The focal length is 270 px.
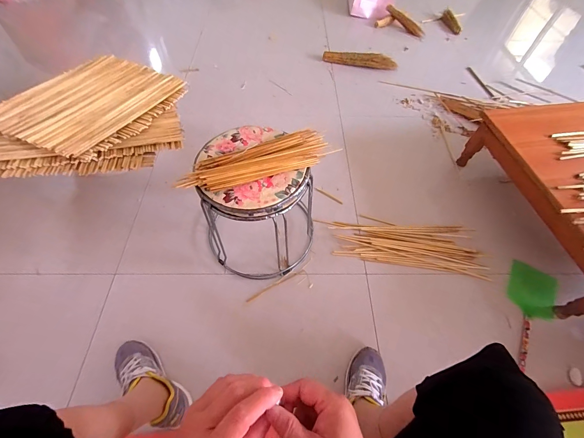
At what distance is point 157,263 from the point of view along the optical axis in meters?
0.890

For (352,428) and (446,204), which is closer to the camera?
(352,428)

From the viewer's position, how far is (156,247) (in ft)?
2.993

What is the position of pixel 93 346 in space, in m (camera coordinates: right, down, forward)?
(-0.542, 0.349, 0.749)

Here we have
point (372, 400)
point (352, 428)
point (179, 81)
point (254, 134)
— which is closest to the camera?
point (352, 428)

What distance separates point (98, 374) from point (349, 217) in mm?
868

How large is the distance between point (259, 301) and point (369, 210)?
19.94 inches

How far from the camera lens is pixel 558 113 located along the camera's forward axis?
0.942 m

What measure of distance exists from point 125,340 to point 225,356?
0.279 metres

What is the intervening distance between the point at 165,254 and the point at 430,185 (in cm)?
98.2

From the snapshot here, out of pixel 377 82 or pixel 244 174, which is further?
pixel 377 82

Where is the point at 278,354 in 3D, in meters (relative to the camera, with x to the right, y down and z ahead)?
(-0.038, 0.377, 0.758)

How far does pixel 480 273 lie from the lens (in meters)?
0.872

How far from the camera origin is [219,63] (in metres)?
1.528

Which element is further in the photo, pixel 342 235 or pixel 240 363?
pixel 342 235

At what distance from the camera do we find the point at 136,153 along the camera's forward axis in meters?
0.881

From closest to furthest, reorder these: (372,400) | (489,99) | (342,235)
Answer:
(372,400) → (342,235) → (489,99)

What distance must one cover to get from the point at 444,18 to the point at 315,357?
7.233 ft

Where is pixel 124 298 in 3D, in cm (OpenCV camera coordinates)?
(-50.1, 24.0, 81.9)

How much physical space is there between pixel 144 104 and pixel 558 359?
4.941ft

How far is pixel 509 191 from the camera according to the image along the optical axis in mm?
1057

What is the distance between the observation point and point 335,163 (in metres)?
1.125

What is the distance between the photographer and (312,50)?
64.48 inches
